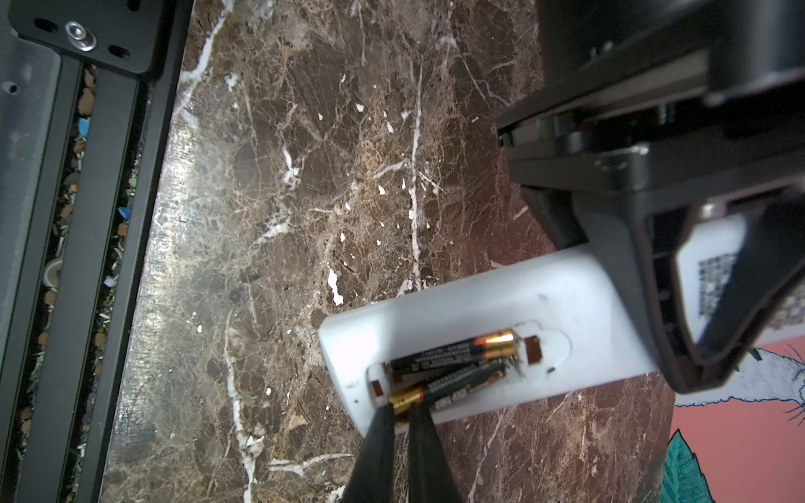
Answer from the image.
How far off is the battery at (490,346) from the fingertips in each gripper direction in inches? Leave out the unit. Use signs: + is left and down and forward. [-1.2, -0.8, +0.4]
